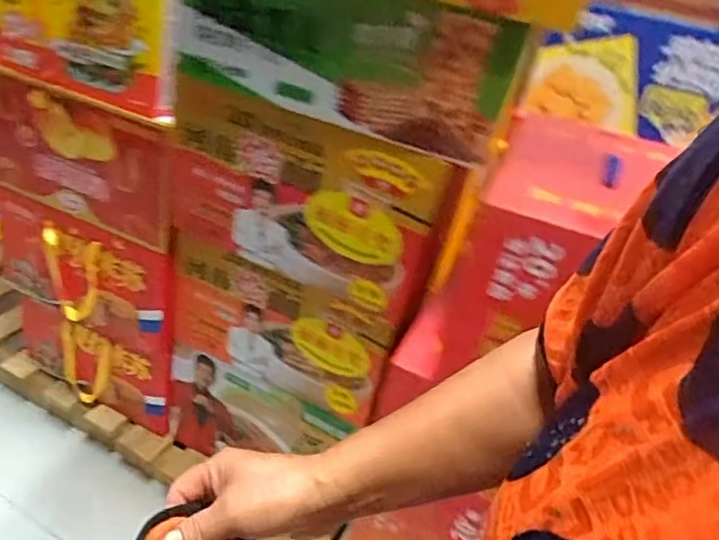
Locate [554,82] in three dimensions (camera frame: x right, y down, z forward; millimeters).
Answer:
(456, -441, 1463)

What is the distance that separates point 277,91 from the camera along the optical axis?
0.803 metres

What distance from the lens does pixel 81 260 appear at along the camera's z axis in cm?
116.5

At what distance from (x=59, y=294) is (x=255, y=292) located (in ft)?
1.513

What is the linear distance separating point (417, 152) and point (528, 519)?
588 mm

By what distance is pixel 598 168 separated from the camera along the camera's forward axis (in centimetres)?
96.2

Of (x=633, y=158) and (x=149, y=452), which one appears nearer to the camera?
(x=633, y=158)

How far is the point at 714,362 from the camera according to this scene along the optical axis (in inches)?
8.59

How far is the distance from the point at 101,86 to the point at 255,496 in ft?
2.684

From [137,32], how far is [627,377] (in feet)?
2.937

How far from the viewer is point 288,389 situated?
1.173 meters

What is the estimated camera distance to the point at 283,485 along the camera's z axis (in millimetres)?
397

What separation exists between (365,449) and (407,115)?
1.572 ft

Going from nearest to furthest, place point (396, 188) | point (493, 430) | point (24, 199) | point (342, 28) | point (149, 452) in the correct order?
point (493, 430), point (342, 28), point (396, 188), point (24, 199), point (149, 452)

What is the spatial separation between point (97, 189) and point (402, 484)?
88.1cm

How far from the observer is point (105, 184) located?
1.060 m

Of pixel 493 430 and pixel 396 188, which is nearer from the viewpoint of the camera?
pixel 493 430

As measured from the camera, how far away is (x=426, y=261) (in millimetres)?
901

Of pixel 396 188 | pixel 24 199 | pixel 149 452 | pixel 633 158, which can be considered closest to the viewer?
pixel 396 188

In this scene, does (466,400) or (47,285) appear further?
(47,285)

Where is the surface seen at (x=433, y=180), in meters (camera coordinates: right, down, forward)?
(0.095, -0.117, 0.803)

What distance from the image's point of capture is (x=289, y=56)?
2.526ft

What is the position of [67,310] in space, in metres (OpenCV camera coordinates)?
(-0.616, 0.085, 1.244)
